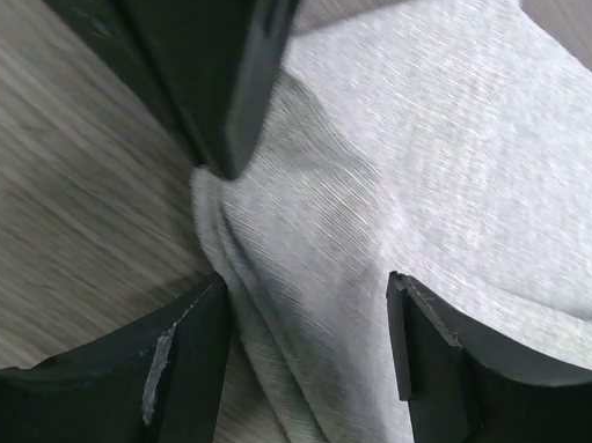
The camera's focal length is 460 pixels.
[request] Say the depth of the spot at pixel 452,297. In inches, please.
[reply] 7.9in
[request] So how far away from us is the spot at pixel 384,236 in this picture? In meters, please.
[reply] 0.175m
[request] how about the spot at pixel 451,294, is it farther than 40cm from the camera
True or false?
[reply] false
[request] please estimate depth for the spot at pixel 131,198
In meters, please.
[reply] 0.144m
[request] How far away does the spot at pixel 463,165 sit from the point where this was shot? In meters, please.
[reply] 0.219m
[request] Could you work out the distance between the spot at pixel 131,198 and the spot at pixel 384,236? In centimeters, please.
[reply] 9.1cm
